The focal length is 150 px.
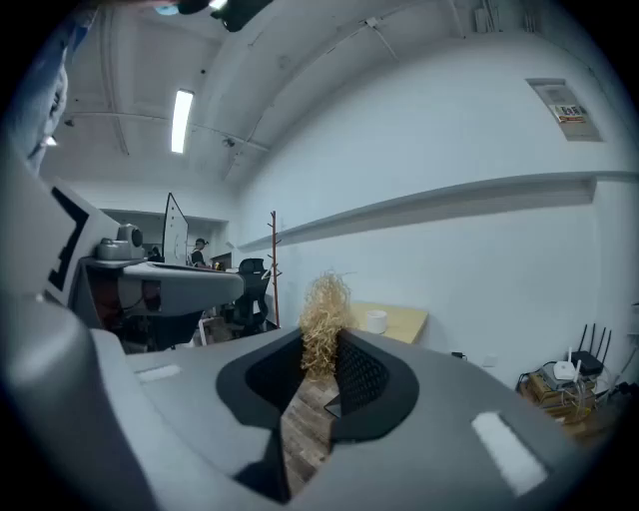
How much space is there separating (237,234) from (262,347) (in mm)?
3629

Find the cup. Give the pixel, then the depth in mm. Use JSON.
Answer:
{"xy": [376, 319], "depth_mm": 602}

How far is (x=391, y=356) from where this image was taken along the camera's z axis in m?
0.064

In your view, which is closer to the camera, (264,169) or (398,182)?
(398,182)

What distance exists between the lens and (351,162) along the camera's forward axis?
1081mm

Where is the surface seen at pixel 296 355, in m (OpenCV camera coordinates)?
(-0.017, 0.070, 0.091)

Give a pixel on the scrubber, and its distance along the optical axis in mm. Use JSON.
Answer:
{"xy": [324, 319], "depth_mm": 100}

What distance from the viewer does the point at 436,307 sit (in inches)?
31.38

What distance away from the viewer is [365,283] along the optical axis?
1170mm

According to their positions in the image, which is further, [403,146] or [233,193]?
[233,193]

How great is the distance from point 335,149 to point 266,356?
4.939 ft

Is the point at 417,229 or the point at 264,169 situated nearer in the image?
the point at 417,229

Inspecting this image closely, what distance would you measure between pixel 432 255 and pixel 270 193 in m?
2.081

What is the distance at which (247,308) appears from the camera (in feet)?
5.150

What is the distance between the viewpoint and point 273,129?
176.8cm

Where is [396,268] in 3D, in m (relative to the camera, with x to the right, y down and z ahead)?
(0.541, 0.111, 1.000)

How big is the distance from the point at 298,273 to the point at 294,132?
1863 mm

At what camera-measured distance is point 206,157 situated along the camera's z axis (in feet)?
7.344

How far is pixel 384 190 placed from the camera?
0.906m
